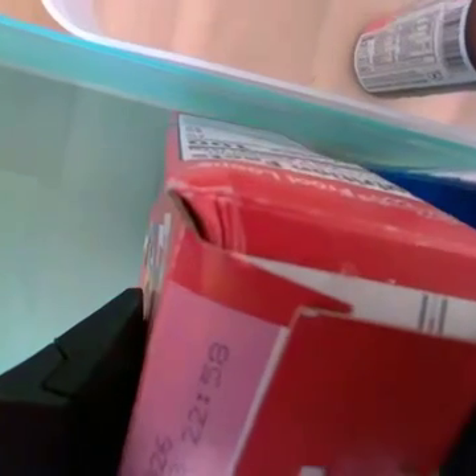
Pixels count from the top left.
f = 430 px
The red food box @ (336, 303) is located 60 mm from the end effector's fingertips.
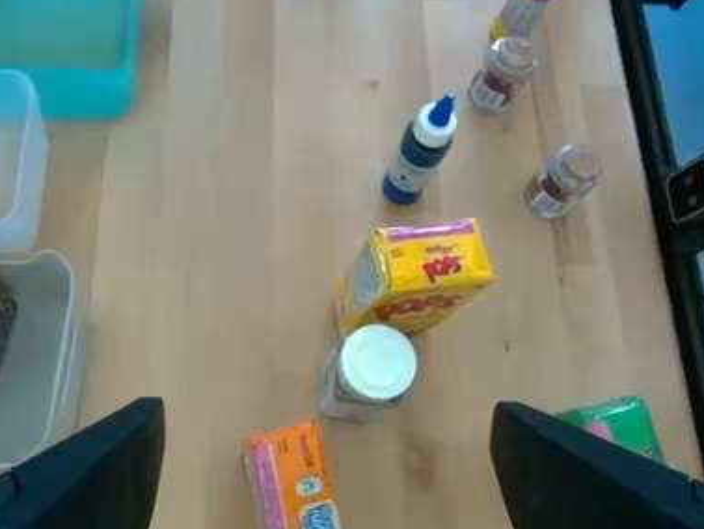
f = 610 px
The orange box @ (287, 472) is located 213 mm from the end effector's fingertips.
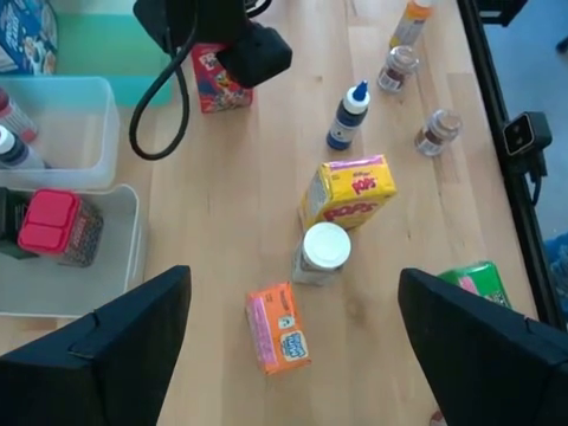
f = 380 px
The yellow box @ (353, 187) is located 270 mm from the end effector's fingertips.
